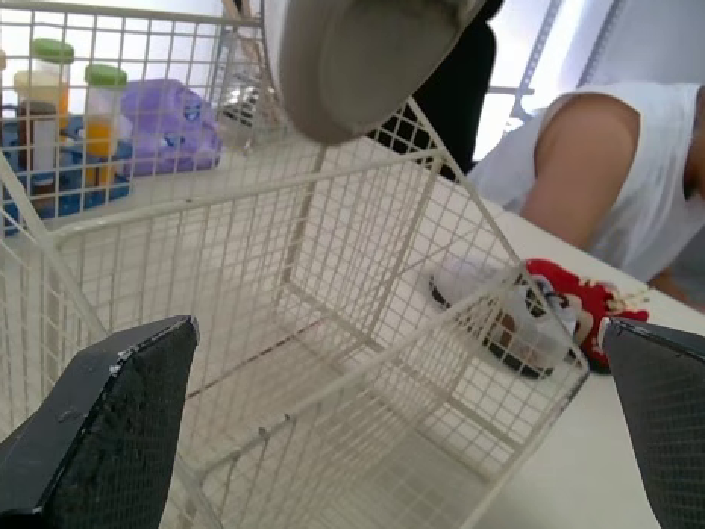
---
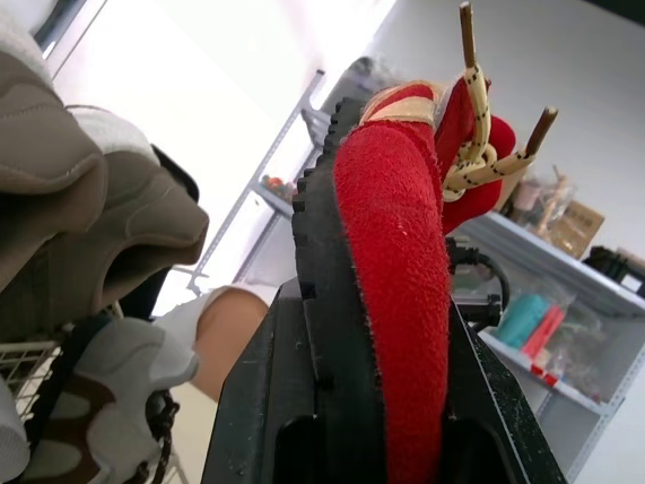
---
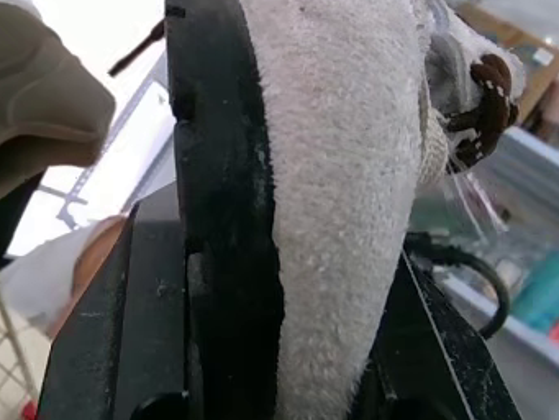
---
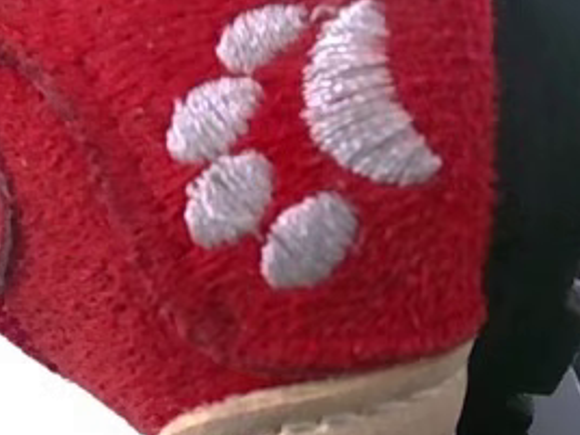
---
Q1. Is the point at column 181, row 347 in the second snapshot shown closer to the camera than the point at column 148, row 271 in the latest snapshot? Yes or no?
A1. no

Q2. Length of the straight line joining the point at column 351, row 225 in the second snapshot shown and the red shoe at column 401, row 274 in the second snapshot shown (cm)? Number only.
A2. 1.3

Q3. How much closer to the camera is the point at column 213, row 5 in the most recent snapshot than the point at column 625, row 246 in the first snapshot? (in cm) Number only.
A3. 95.3

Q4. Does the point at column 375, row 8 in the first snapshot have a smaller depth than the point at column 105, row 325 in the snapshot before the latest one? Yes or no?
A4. no

